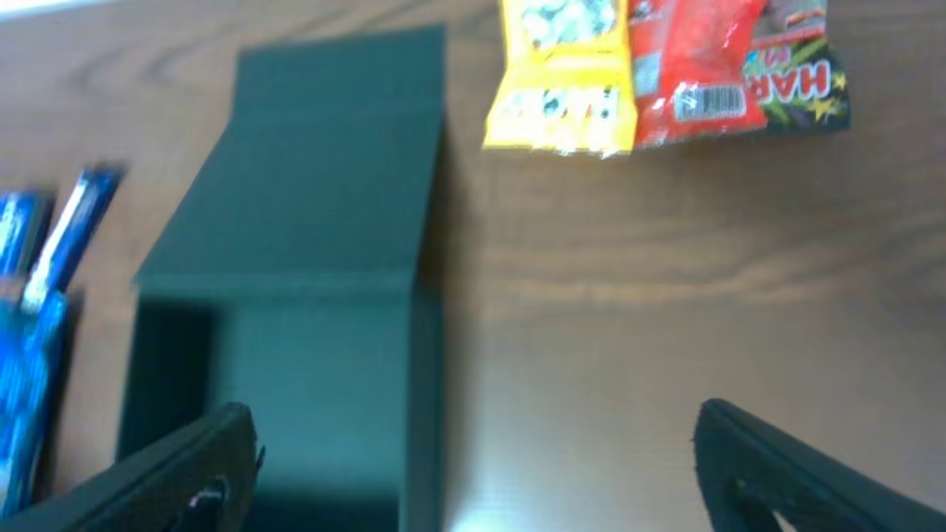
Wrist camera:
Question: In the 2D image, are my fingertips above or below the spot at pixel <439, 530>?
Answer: In the 2D image, the fingertips are above the spot at pixel <439, 530>.

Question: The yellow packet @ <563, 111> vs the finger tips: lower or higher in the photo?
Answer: In the photo, the yellow packet @ <563, 111> appears higher than the finger tips.

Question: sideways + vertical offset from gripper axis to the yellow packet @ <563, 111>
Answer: It's 6.8 centimeters right and 2.7 centimeters up in the gripper's frame.

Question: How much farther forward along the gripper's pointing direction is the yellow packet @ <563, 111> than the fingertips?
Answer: Close to 29.6 centimeters.

